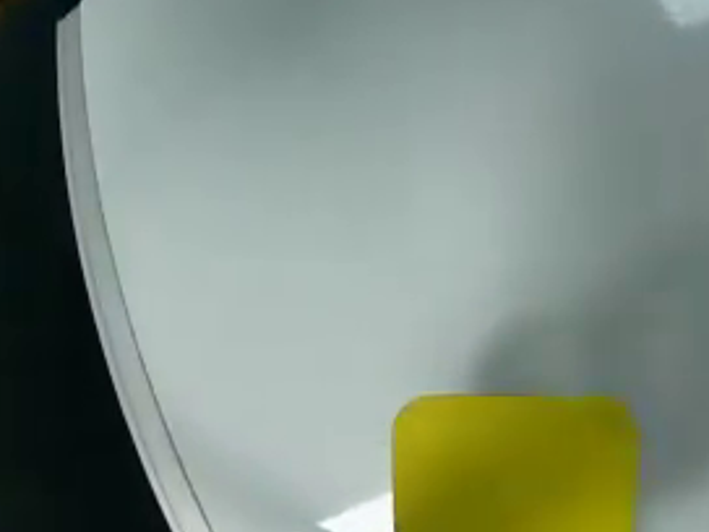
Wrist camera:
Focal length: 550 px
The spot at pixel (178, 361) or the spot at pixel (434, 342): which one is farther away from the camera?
the spot at pixel (178, 361)

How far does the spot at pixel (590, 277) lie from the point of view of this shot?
0.159 meters

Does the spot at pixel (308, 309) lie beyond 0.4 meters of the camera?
no

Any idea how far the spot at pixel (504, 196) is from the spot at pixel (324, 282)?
0.065 meters

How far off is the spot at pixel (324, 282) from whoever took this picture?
0.184 meters

